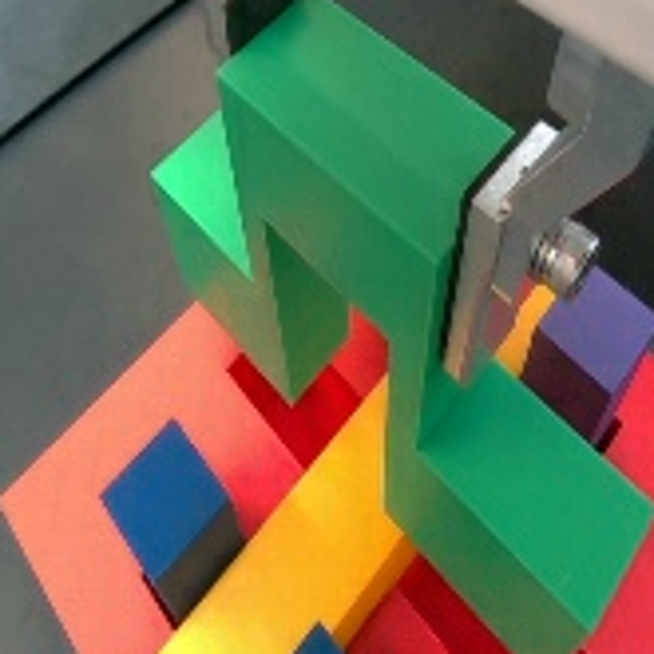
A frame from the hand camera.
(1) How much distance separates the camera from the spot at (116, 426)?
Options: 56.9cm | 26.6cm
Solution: 26.6cm
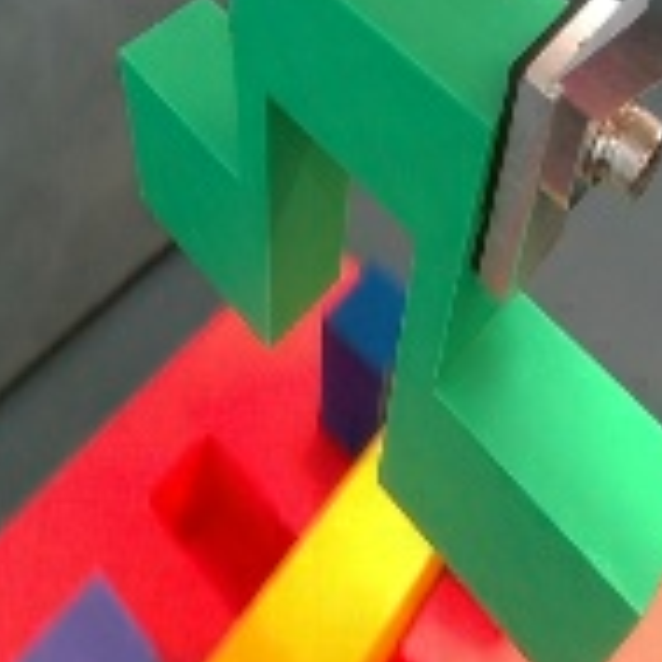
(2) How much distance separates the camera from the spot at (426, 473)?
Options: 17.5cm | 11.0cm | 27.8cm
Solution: 17.5cm
